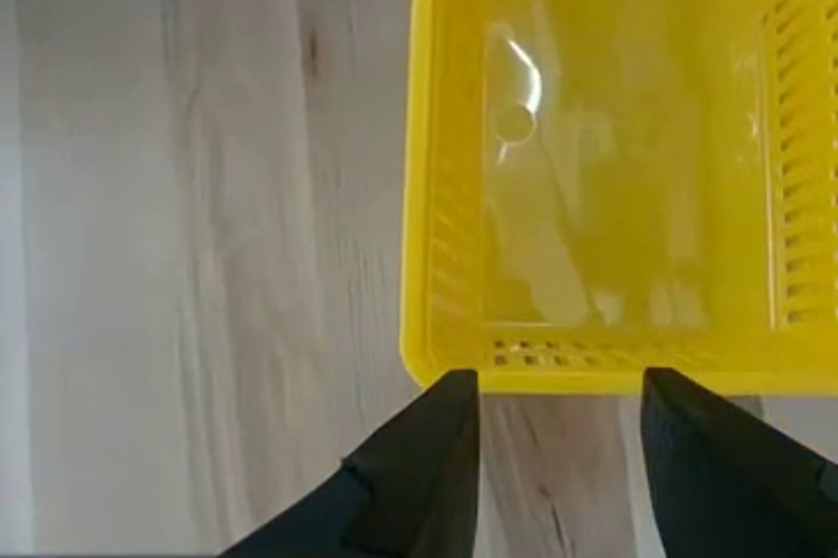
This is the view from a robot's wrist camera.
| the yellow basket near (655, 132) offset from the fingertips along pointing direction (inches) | 5.5 |
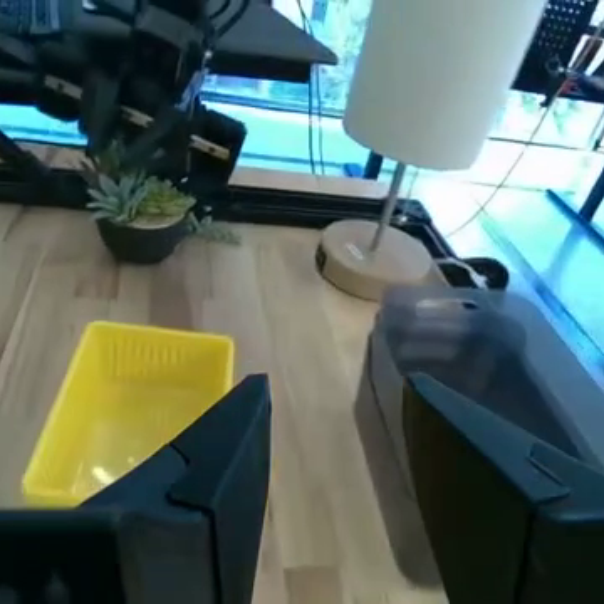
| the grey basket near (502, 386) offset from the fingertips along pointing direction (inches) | 12.7 |
